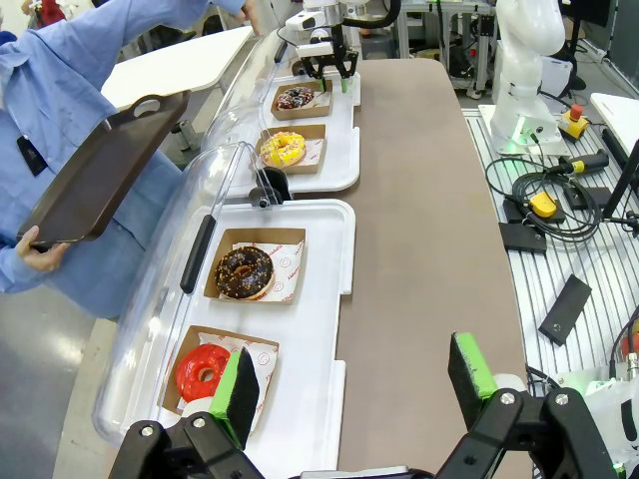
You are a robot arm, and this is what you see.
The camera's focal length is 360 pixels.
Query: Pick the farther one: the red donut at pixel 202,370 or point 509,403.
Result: The red donut at pixel 202,370 is the farther one.
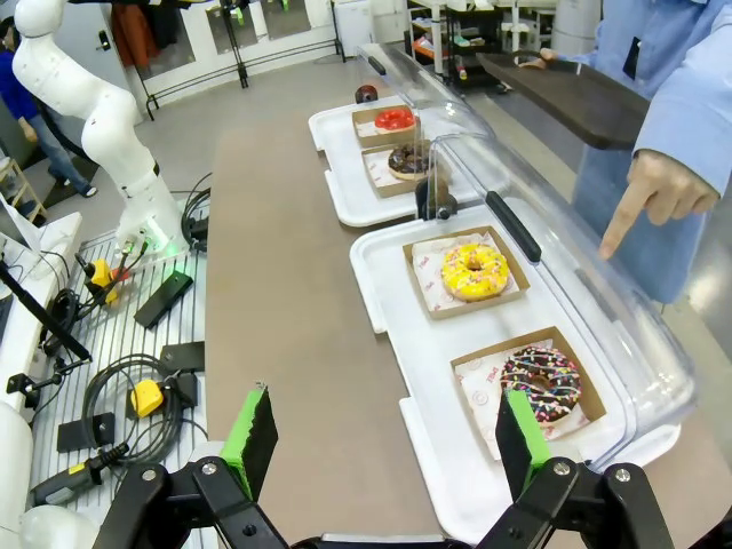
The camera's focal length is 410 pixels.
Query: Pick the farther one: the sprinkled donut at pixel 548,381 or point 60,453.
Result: Point 60,453 is the farther one.
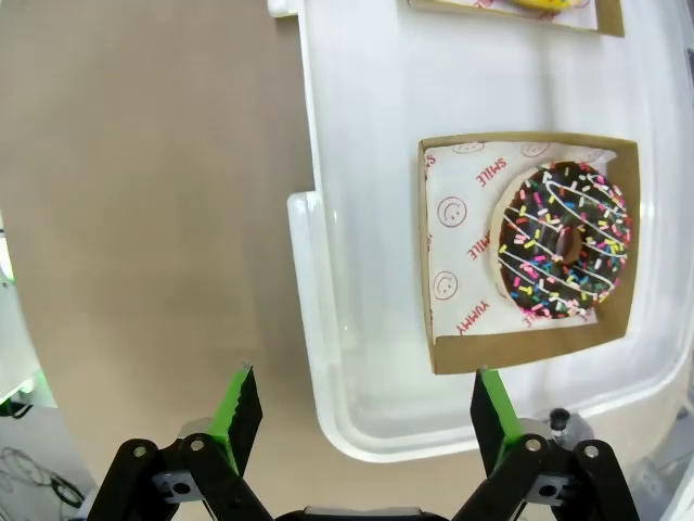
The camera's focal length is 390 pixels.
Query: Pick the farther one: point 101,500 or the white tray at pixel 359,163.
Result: The white tray at pixel 359,163 is the farther one.
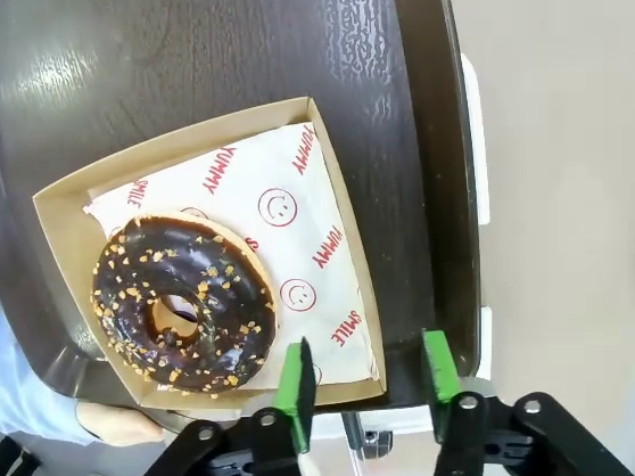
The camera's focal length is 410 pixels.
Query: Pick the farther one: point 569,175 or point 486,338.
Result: Point 486,338 is the farther one.
